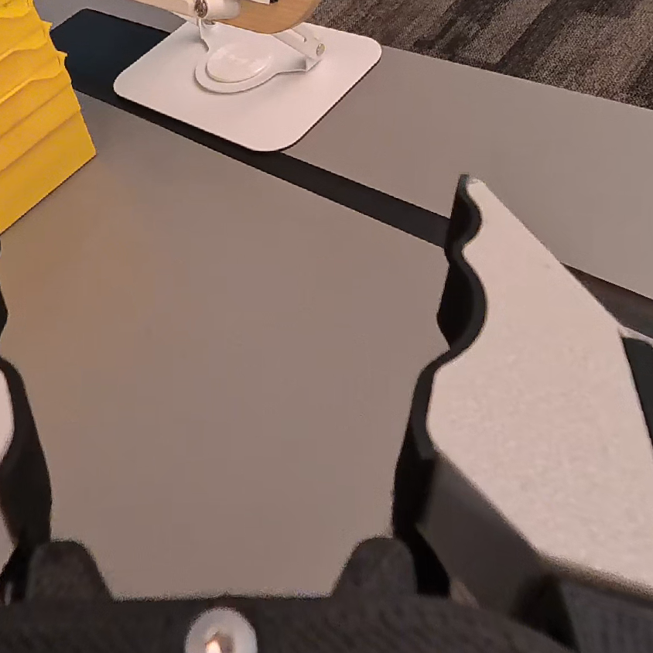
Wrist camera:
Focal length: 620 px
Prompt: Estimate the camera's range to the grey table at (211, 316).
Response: Around 40.4 cm.

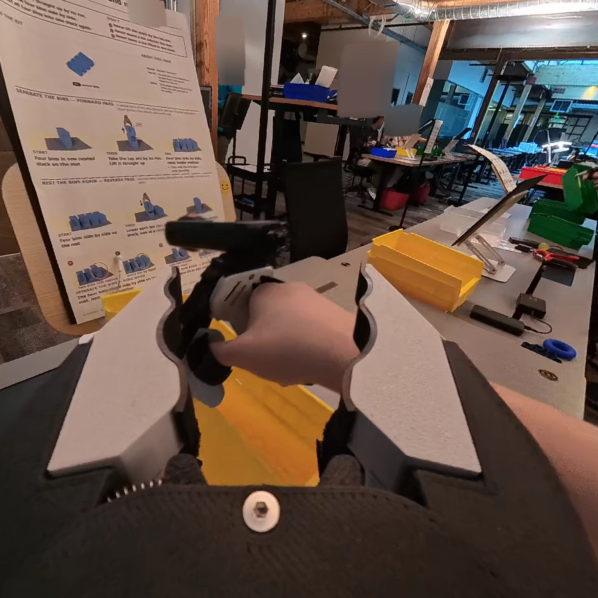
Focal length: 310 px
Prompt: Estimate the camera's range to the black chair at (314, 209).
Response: Around 129.6 cm.

